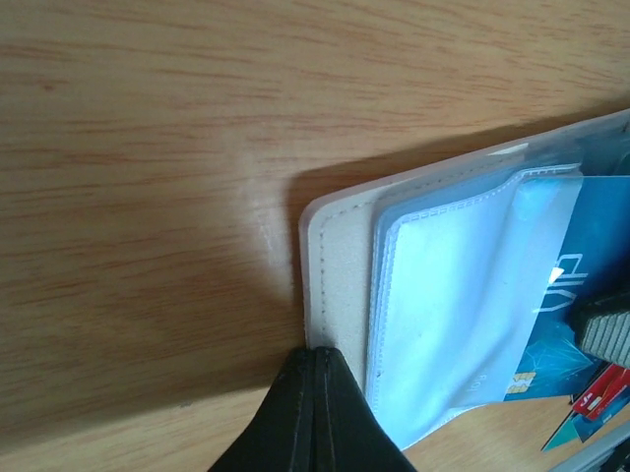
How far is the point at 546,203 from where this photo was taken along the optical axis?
0.094 metres

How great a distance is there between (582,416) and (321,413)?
0.271 m

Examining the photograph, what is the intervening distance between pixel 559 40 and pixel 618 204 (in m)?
0.045

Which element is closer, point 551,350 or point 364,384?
point 364,384

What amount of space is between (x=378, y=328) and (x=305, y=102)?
0.057 metres

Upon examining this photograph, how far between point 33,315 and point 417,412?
0.364 feet

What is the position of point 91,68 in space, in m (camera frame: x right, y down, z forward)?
(-0.028, -0.021, 0.049)

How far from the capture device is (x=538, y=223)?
9.7cm

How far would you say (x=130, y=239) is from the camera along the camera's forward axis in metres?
0.062

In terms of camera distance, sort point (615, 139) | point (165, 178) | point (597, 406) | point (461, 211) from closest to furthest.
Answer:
1. point (165, 178)
2. point (461, 211)
3. point (615, 139)
4. point (597, 406)

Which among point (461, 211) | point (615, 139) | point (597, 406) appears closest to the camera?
point (461, 211)

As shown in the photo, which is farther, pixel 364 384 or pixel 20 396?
pixel 364 384

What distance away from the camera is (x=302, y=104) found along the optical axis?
0.064 meters

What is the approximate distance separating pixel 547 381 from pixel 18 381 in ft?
0.513

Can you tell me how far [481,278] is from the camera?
0.100 meters

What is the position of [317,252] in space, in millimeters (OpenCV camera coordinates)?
(1, 4, 79)

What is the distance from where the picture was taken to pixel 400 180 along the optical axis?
0.079 meters

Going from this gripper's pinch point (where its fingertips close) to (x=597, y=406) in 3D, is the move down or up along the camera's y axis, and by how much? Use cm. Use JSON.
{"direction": "down", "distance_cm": 8.0}

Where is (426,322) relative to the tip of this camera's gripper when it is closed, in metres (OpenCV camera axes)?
(0.029, -0.011, 0.005)

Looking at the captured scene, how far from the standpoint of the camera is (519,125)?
91mm

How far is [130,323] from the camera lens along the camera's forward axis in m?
0.069

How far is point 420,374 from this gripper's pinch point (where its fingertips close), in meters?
0.037

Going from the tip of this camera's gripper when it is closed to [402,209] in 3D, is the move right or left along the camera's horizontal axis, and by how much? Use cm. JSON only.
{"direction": "right", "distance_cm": 1.8}

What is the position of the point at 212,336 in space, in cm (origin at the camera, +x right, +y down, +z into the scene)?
(-2.1, 2.1, 8.0)

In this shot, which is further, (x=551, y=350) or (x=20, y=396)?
(x=551, y=350)

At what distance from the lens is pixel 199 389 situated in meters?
0.085
